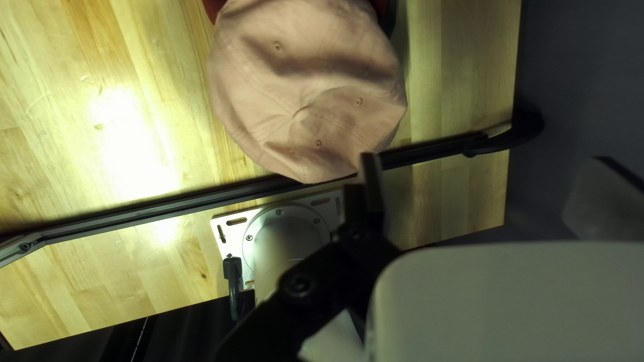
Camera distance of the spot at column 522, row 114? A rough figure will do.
Roughly 511 mm

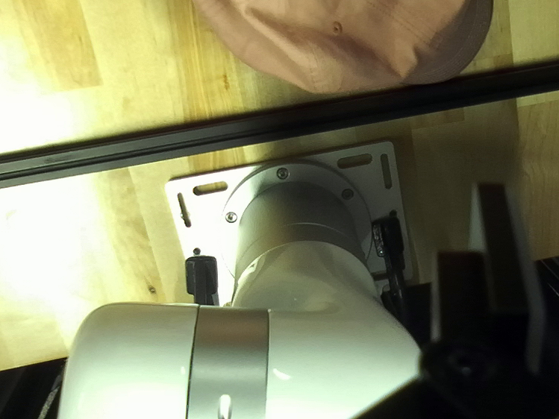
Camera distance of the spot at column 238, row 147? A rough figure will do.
Roughly 650 mm

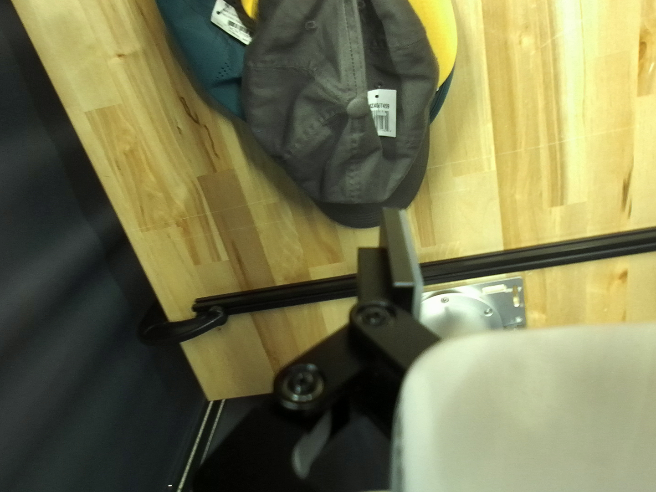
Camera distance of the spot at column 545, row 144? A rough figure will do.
Roughly 483 mm

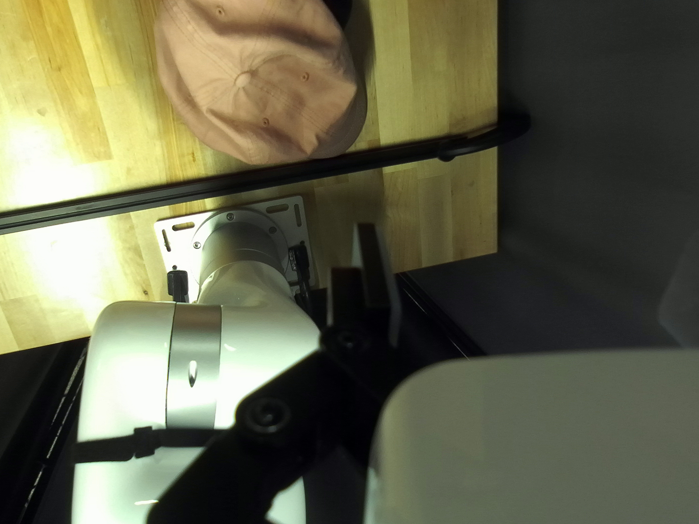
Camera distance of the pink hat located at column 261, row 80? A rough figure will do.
Roughly 464 mm

